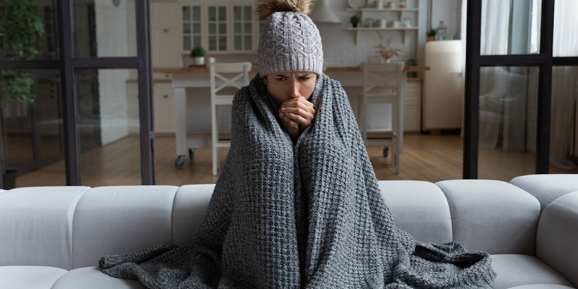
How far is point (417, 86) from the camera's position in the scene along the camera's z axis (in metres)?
7.52

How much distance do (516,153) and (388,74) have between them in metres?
2.37

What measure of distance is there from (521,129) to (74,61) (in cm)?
232

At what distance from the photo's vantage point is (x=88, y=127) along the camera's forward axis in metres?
2.77

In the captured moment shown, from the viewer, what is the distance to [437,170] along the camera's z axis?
434 cm

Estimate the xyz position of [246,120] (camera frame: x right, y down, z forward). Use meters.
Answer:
(-0.10, -0.06, 1.30)

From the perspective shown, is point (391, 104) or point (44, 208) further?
point (391, 104)

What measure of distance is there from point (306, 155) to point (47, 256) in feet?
2.69

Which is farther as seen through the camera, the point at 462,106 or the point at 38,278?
the point at 462,106

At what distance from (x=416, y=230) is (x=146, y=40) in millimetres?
1750

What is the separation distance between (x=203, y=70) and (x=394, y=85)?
1.65 metres

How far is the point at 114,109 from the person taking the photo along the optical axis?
285cm

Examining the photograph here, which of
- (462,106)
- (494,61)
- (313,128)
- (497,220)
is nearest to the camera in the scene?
(313,128)

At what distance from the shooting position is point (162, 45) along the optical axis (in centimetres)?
782

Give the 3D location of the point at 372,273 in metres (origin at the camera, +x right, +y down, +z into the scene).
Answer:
(0.20, 0.30, 1.25)

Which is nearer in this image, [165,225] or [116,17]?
[165,225]

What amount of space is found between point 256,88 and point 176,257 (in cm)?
50

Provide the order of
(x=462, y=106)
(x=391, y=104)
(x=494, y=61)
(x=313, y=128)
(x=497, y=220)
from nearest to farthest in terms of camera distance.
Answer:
(x=313, y=128) < (x=497, y=220) < (x=494, y=61) < (x=391, y=104) < (x=462, y=106)

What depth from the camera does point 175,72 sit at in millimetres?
4663

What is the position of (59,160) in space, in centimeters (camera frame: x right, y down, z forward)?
(-145, 10, 336)

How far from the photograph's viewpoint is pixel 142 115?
2.72 metres

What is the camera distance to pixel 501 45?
105 inches

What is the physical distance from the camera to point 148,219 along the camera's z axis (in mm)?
1511
